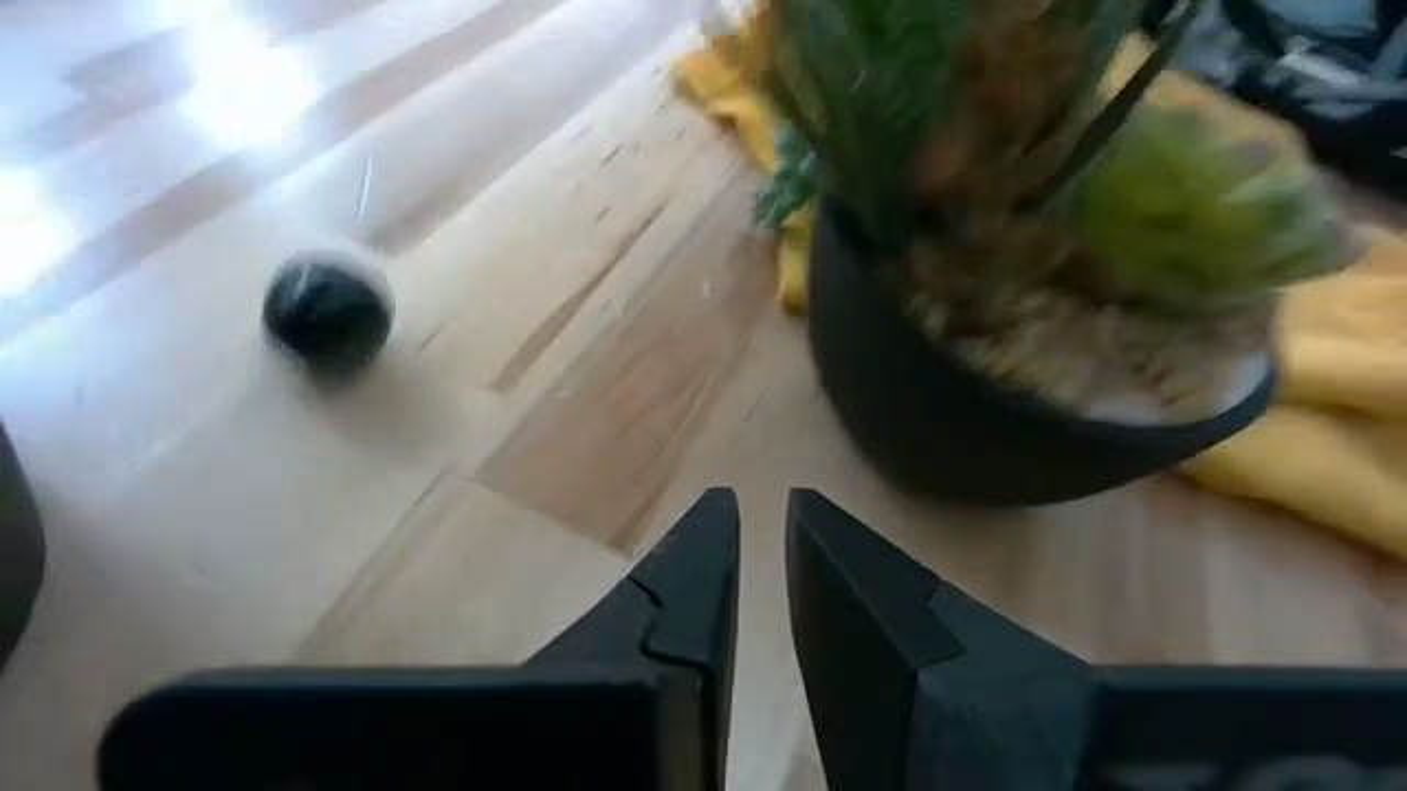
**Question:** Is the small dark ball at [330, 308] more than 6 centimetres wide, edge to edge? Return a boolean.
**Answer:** False

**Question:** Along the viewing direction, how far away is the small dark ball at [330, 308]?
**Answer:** 15.1 centimetres.

